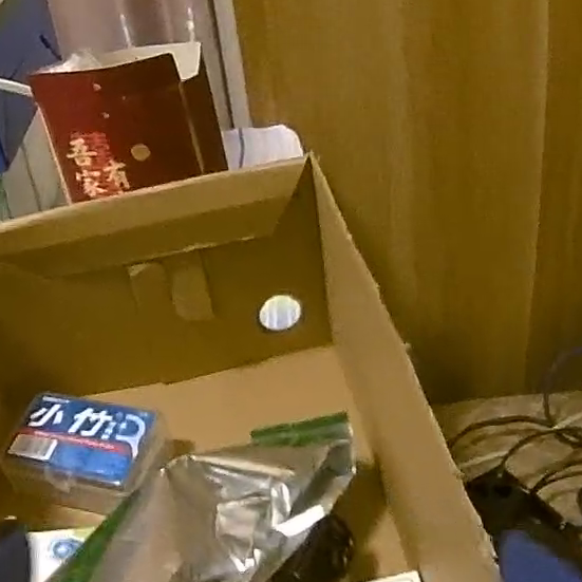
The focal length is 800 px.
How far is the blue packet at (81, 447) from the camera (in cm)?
42.5
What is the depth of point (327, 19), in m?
0.671
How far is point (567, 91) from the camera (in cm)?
73.8
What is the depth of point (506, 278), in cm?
87.3
